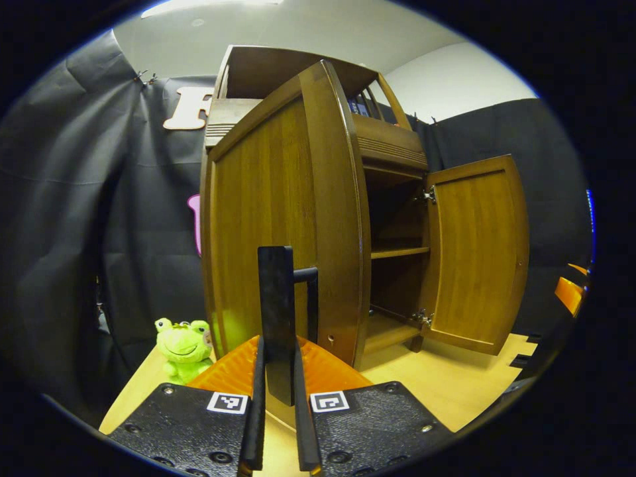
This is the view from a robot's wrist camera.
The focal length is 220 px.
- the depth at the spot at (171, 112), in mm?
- 477 mm
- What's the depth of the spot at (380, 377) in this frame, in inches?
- 13.7 in
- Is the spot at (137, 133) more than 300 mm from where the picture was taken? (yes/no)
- Yes
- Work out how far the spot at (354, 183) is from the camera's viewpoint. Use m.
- 0.116 m
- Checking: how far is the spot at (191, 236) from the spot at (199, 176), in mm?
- 203 mm
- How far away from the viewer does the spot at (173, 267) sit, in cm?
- 46.6 cm
